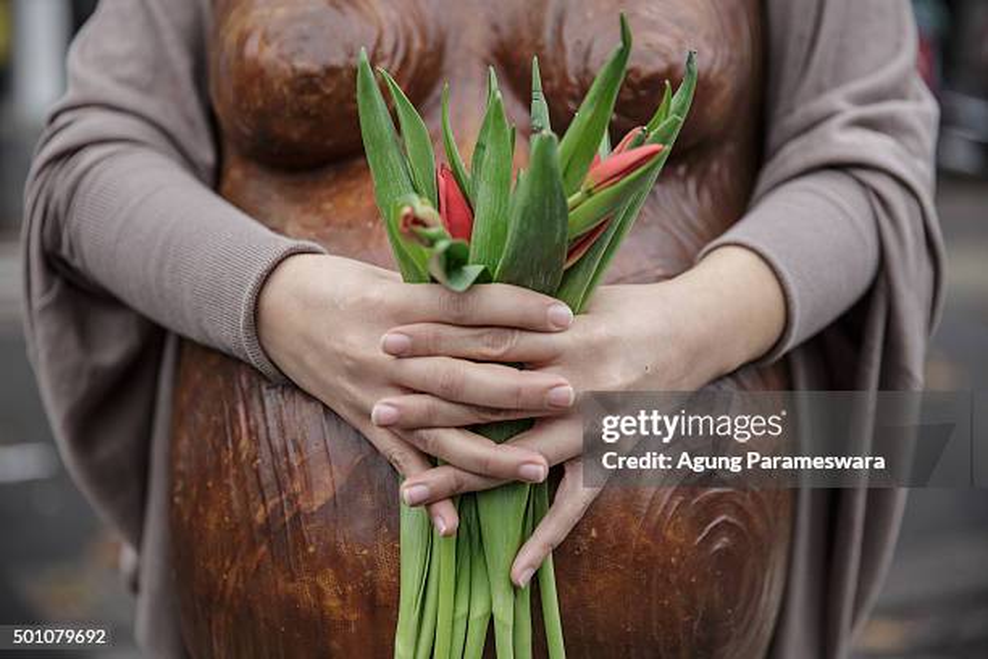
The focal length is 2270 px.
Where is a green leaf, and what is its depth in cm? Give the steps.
Pixel: (386, 170)
Endpoints: (360, 50), (414, 281)
Apparent span = sqrt((414 - 360)^2 + (281 - 50)^2) = 237 px
True span ≈ 10.6 cm
Depth = focal length * true span / apparent span = 2270 * 10.6 / 237 = 101.5 cm
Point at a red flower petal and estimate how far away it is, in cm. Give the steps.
Pixel: (454, 205)
Endpoints: (441, 165), (464, 239)
Apparent span = sqrt((464 - 441)^2 + (239 - 165)^2) = 77 px
True span ≈ 3.5 cm
Depth = focal length * true span / apparent span = 2270 * 3.5 / 77 = 103.2 cm
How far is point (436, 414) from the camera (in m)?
1.02
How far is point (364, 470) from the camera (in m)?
1.07
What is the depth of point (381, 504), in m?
1.07
